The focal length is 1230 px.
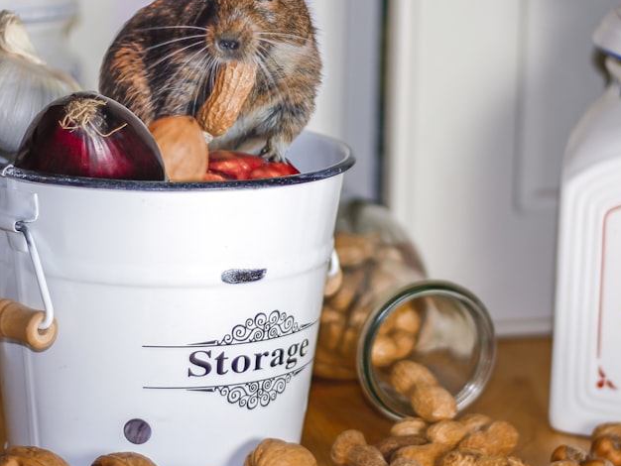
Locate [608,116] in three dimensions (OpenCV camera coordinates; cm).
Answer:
(19, -7, 79)

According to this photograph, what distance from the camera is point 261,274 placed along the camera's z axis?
2.18 feet

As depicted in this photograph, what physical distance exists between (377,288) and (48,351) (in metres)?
0.28

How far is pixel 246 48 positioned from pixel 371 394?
0.25 meters

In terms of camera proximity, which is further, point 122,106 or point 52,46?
point 52,46

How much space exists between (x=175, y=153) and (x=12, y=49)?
0.41ft

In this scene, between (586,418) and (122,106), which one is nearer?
(122,106)

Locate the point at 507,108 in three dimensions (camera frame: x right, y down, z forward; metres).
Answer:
(0.16, -0.10, 0.99)

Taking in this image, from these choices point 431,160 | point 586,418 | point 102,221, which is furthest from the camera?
point 431,160

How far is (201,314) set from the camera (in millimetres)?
656

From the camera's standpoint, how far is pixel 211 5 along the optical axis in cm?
69

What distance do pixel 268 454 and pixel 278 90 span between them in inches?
8.2

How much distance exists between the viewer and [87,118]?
63cm

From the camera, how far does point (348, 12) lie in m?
1.06

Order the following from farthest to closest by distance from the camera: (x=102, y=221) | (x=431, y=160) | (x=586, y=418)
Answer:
1. (x=431, y=160)
2. (x=586, y=418)
3. (x=102, y=221)

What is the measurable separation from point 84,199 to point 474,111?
1.45 feet

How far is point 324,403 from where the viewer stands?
882mm

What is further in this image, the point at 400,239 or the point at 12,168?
the point at 400,239

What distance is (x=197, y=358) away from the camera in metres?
0.66

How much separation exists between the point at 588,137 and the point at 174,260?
0.30 meters

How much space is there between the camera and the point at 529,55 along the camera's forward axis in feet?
3.24

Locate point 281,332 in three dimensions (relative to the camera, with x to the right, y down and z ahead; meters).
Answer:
(-0.02, 0.06, 0.69)

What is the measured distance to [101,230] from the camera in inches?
25.0
